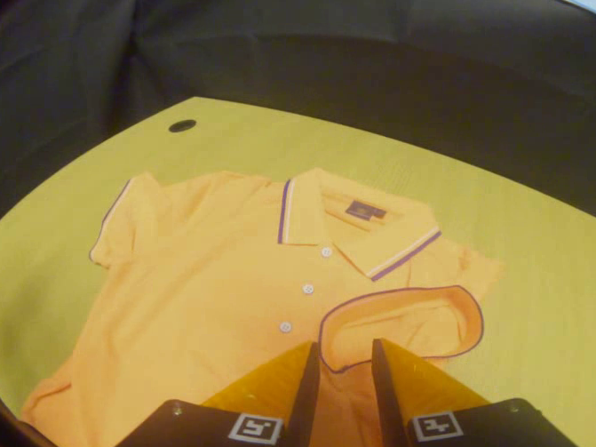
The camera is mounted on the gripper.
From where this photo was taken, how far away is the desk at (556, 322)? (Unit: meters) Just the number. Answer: 0.175
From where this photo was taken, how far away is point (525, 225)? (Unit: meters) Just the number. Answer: 0.284
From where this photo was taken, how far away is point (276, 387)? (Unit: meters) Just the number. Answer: 0.102
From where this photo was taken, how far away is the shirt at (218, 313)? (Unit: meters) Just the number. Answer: 0.206
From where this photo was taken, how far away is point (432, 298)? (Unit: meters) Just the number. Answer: 0.189
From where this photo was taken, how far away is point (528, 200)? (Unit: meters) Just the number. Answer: 0.327
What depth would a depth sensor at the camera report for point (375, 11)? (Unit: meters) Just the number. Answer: 0.321
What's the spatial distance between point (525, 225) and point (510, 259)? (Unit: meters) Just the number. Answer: 0.088
